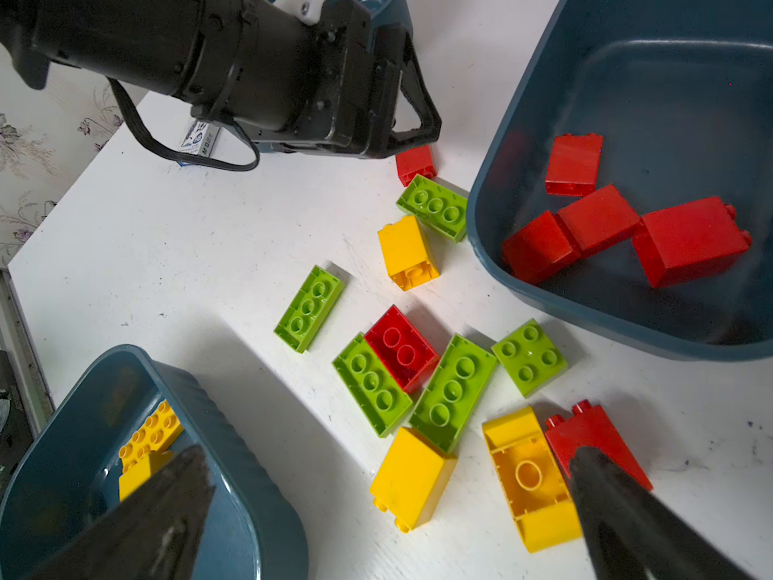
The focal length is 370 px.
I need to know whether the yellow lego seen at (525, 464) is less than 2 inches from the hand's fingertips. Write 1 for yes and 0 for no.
0
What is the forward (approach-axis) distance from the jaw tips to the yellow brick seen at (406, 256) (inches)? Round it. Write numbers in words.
seven inches
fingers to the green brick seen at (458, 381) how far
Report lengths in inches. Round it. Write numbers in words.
six inches
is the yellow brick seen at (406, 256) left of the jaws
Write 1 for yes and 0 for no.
0
